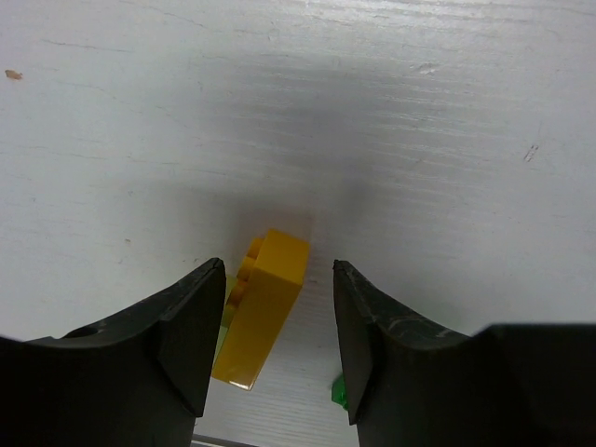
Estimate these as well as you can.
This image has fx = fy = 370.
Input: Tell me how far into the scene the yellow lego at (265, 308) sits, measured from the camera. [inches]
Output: 5.5in
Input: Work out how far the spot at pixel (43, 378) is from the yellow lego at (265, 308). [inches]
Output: 3.8in
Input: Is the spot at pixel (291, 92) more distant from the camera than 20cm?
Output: no
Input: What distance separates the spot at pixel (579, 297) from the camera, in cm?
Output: 15.5cm
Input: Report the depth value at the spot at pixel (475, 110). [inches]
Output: 5.0in
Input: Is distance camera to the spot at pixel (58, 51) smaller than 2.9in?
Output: no
